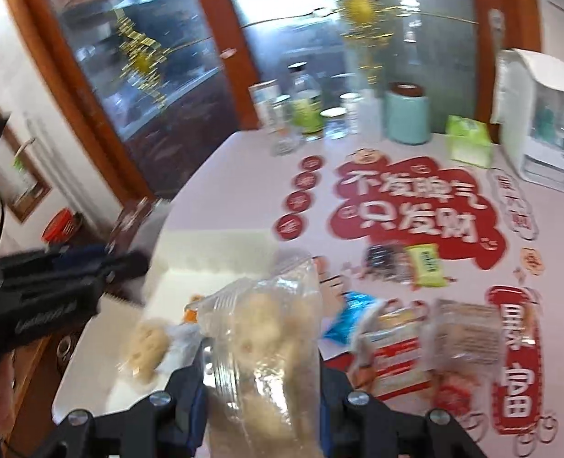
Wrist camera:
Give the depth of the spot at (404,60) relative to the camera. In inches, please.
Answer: 21.6
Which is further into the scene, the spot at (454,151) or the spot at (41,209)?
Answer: spot at (41,209)
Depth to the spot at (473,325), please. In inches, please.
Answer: 9.5
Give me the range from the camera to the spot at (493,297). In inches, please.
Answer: 11.7
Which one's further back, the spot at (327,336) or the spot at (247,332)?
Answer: spot at (327,336)
